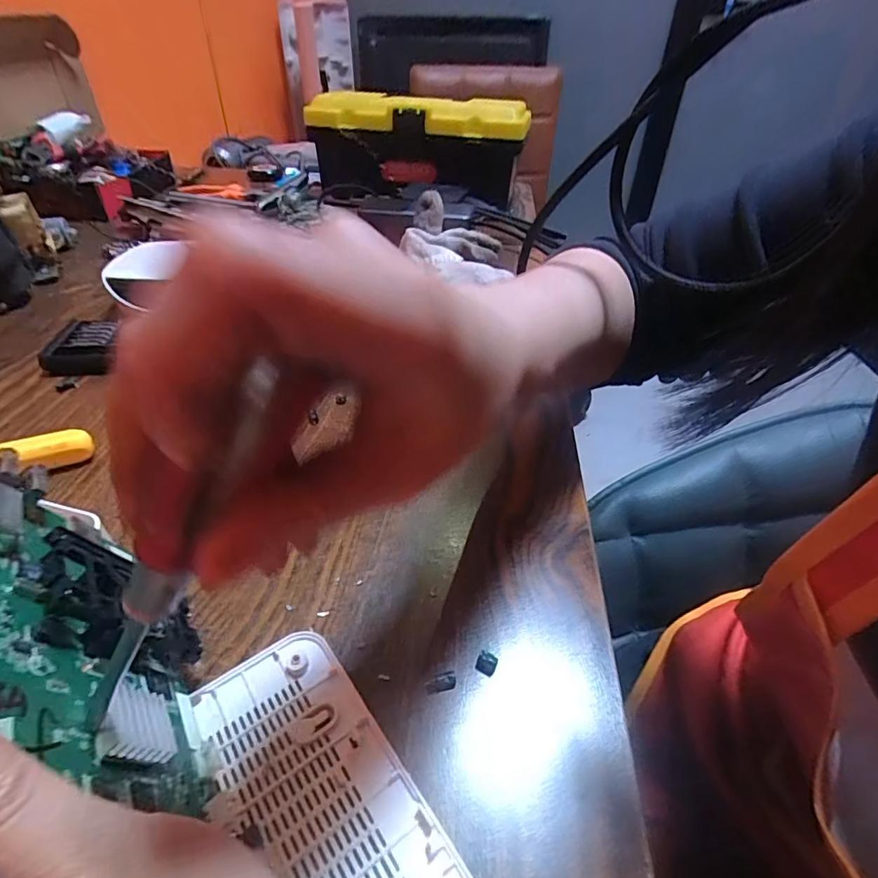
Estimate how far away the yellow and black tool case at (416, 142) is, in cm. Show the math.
Opposite edges: (303, 115), (529, 130)
True size ≈ 32.0 cm
Apparent size = √((529 − 303)² + (130 − 115)²) = 226 px
Focal length ≈ 500 px
Depth = focal length × true size / apparent size = 500 × 32.0 / 226 = 70.8 cm
